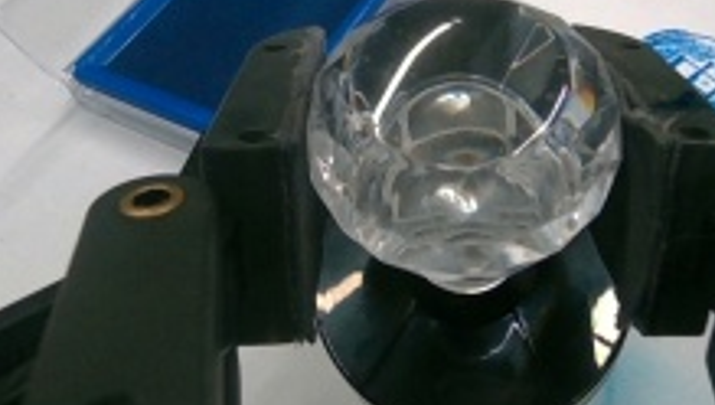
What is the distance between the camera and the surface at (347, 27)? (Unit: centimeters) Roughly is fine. Roughly 23 cm from the viewpoint.
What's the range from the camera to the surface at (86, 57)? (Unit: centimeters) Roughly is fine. Roughly 24 cm.
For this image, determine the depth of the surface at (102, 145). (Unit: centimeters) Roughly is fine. That's 24 cm.
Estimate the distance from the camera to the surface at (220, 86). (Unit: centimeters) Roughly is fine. It's about 23 cm away.
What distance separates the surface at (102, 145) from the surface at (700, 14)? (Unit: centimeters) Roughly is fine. Estimated: 21 cm.
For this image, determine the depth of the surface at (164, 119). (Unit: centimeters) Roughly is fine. Maybe 22 cm.
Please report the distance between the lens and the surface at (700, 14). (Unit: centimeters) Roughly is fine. Somewhere near 23 cm.
